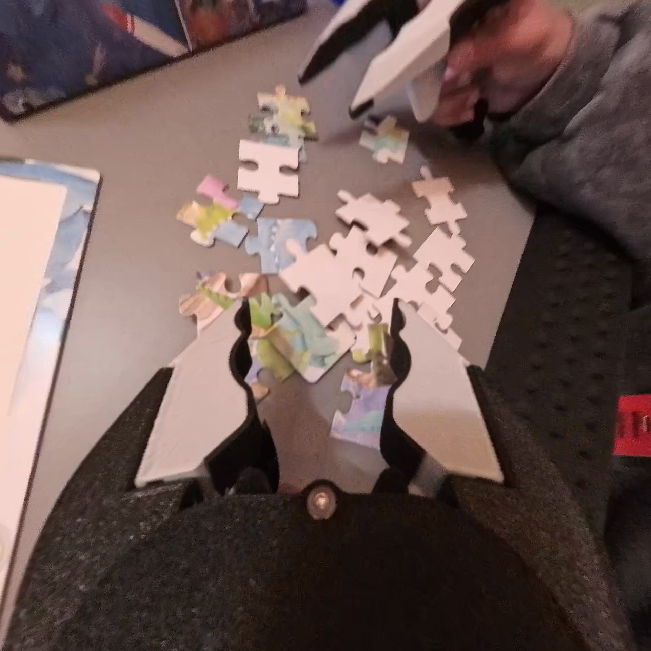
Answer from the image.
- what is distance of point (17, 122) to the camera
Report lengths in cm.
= 18.1
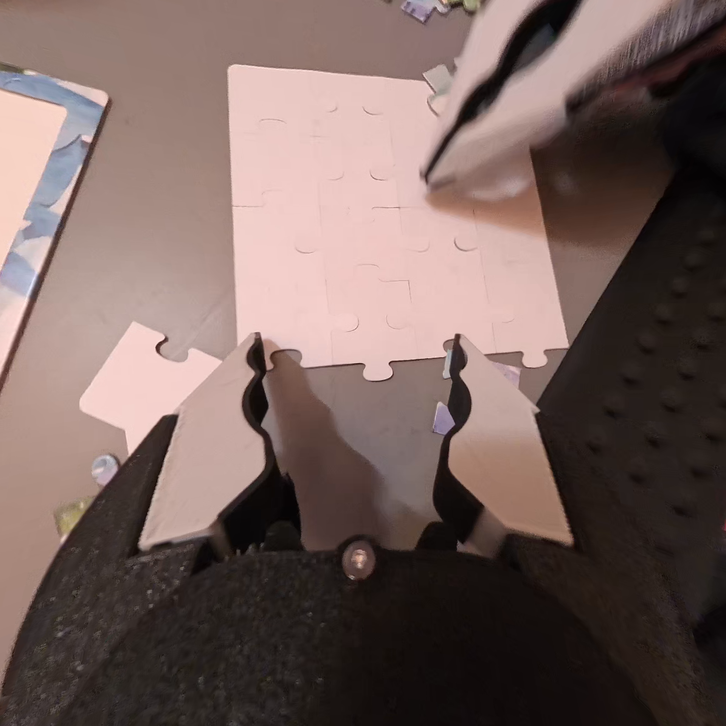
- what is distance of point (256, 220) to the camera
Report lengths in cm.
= 16.6
